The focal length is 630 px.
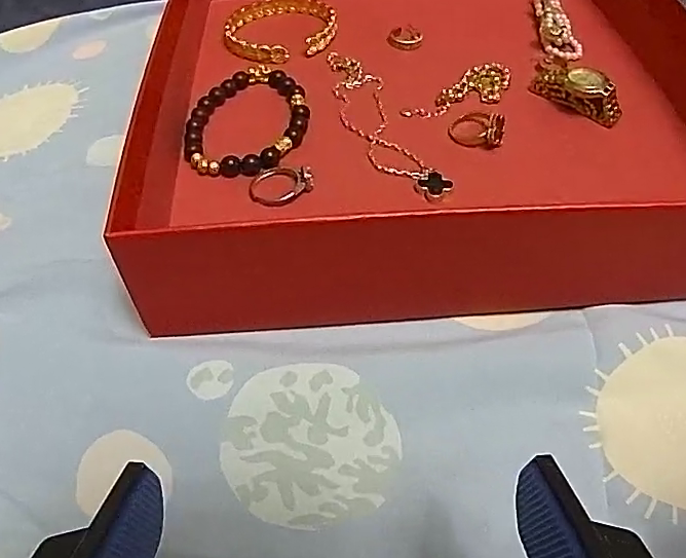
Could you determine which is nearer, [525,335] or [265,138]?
[525,335]

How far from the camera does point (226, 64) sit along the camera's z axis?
30.2 cm

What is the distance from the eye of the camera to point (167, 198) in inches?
9.25

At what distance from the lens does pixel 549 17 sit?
312 mm

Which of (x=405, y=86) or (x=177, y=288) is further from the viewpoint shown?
(x=405, y=86)

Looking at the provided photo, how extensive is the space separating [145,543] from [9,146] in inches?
9.31

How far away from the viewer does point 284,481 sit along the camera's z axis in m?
0.173

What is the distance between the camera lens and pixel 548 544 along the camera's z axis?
0.316 ft

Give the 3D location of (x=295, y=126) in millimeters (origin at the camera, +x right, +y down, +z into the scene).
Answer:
(-20, -63, 260)

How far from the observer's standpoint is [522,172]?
0.253 m

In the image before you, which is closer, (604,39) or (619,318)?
(619,318)

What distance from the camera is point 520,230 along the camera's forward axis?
0.174 meters

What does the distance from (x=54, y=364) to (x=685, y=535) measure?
20.7 centimetres

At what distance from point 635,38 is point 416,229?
230 mm

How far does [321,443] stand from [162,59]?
6.34 inches

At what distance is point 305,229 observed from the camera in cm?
16.8

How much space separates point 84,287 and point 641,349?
0.194 meters

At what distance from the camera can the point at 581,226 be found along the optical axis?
17.4cm

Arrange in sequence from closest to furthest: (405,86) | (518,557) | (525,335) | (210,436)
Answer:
1. (518,557)
2. (210,436)
3. (525,335)
4. (405,86)

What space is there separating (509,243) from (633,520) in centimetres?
9.0

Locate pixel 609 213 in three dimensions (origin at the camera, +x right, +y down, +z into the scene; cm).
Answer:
(7.6, -1.9, 17.0)

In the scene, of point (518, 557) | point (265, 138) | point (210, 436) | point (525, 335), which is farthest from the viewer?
point (265, 138)

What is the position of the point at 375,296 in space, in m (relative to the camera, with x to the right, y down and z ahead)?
(0.010, 0.005, 0.192)
